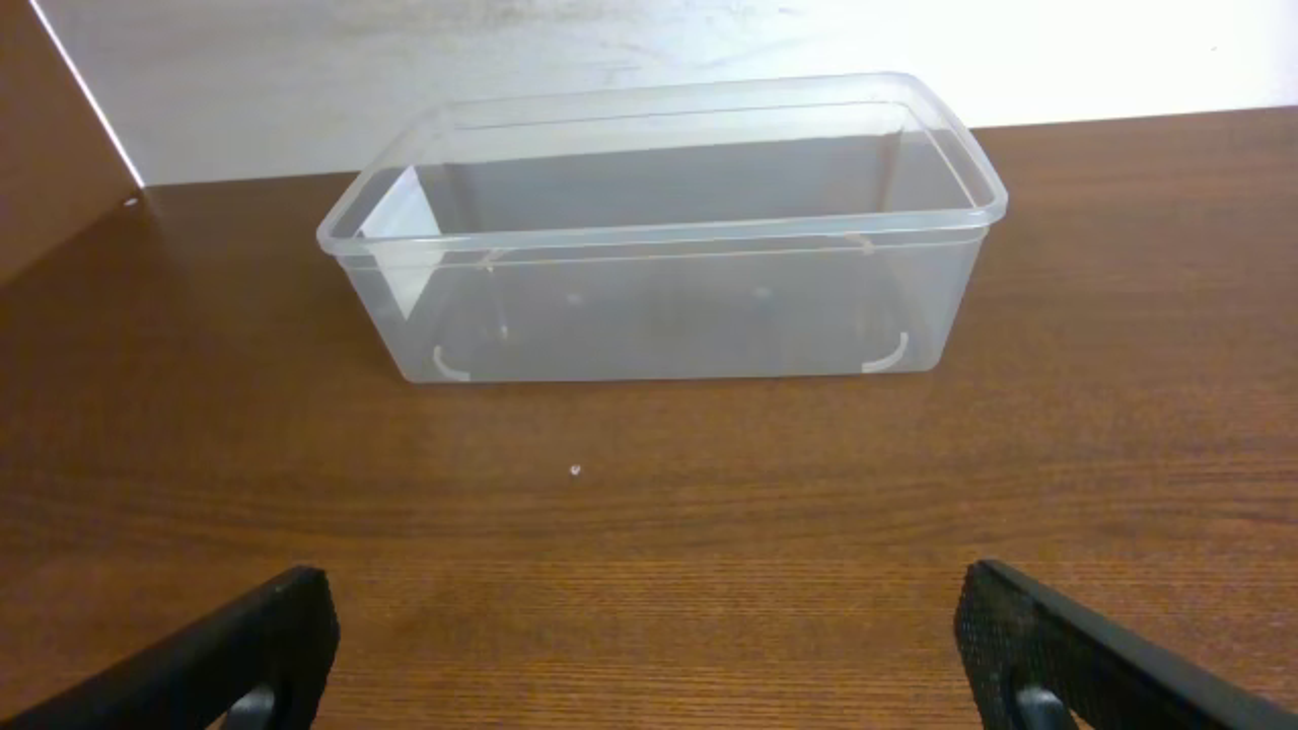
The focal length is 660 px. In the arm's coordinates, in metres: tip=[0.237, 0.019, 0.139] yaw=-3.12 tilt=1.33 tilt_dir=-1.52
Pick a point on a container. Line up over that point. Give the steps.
Container: pixel (714, 230)
Going straight down, the gripper lands: below the picture
Offset right in the picture ≈ 0.023 m
Offset up in the picture ≈ 0.212 m
Picture right, in the arm's axes = (cos(yaw), sin(yaw)) = (cos(-3.12), sin(-3.12)) = (-1.000, -0.022)
Picture up, in the arm's axes = (-sin(yaw), cos(yaw)) = (0.022, -1.000)
Move = offset right × picture right + offset up × picture up = 0.023 × (-1.000, -0.022) + 0.212 × (0.022, -1.000) = (-0.018, -0.213) m
New position = tip + move = (0.237, 0.019) + (-0.018, -0.213) = (0.219, -0.194) m
Length of the move = √((-0.018)² + (-0.213)²) = 0.214 m
Already lined up (within 0.02 m)? 0.214 ≥ 0.02, so no
